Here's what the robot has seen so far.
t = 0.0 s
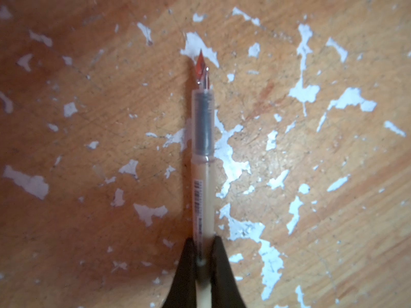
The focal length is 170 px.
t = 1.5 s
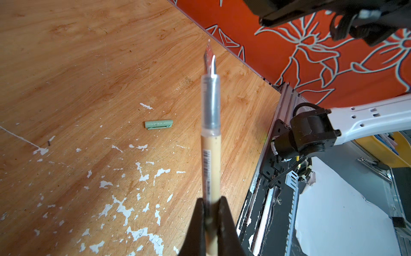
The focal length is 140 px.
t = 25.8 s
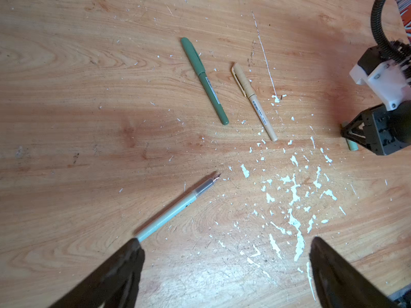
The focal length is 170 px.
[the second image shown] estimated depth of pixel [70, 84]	28.7 centimeters
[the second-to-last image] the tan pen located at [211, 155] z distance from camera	8.0 centimeters
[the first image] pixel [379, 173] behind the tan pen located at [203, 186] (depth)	3.2 centimeters
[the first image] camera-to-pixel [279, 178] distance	10.2 centimeters
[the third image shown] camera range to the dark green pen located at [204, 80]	26.1 centimeters
